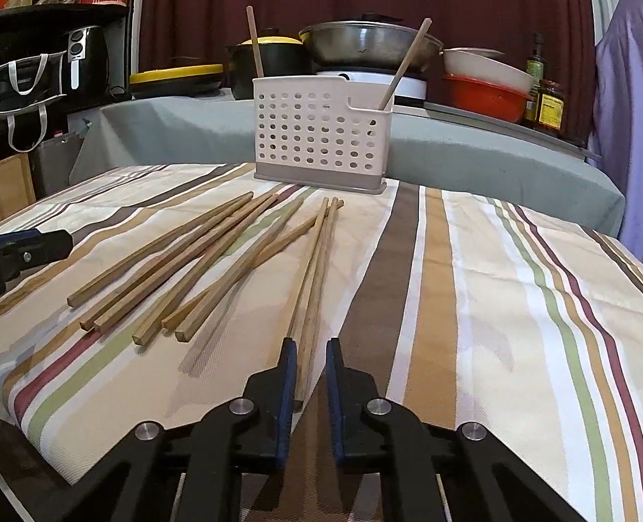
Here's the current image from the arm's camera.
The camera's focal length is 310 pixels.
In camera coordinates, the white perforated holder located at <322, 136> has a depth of 0.365 m.
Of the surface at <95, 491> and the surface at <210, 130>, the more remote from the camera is the surface at <210, 130>.
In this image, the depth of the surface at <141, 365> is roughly 0.125 m.
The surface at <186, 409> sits 0.109 m from the camera.
